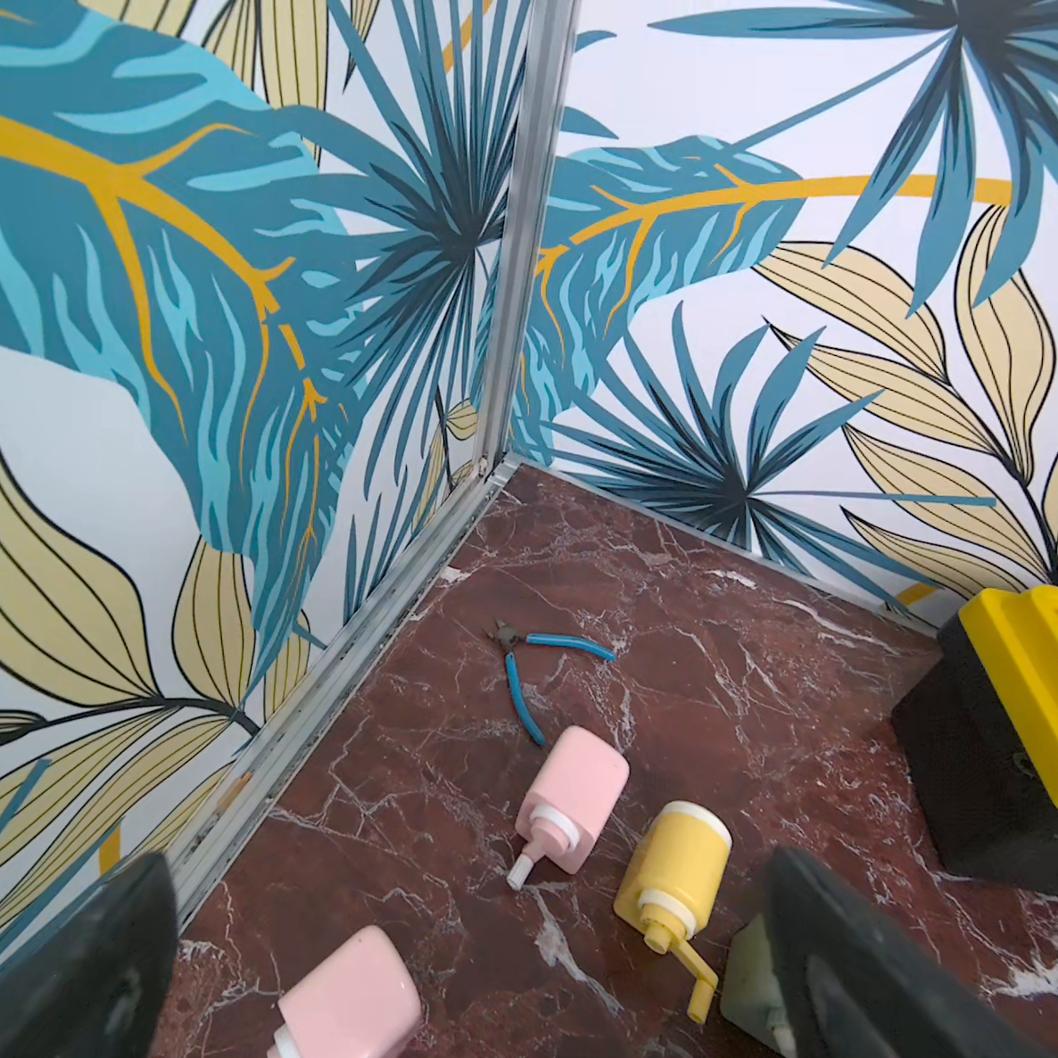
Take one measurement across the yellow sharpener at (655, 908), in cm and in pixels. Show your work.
Physical size ~ 6.6 cm
Edge pixels: (614, 904), (710, 914)
Size in the image = sqrt((710 - 614)**2 + (914 - 904)**2) = 97 px
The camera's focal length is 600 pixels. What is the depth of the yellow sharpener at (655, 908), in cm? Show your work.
Depth = focal length * physical size / size in the image = 600 * 6.6 / 97 = 40.8 cm
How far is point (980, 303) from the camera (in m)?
0.51
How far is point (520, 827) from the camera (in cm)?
45.1
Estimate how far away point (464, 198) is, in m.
0.53
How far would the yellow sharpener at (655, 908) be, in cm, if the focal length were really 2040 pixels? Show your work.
Depth = focal length * physical size / size in the image = 2040 * 6.6 / 97 = 138.8 cm
